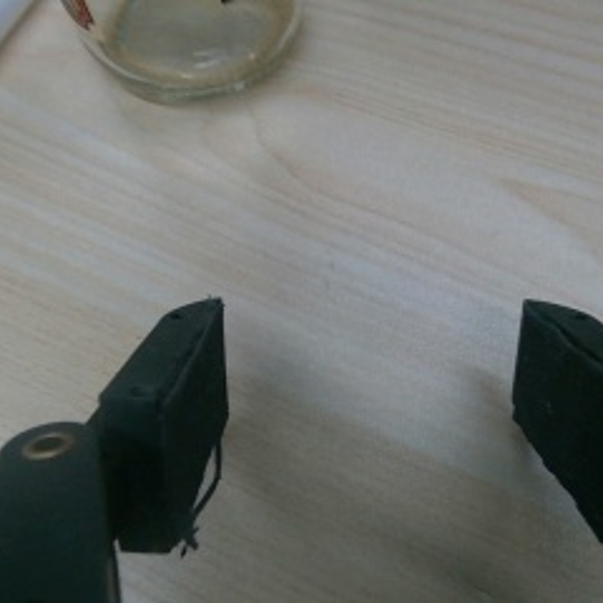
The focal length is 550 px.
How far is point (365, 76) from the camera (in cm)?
15.0
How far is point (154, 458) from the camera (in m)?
0.07
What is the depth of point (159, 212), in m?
0.13
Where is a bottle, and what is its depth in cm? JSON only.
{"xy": [184, 48], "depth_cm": 14.9}
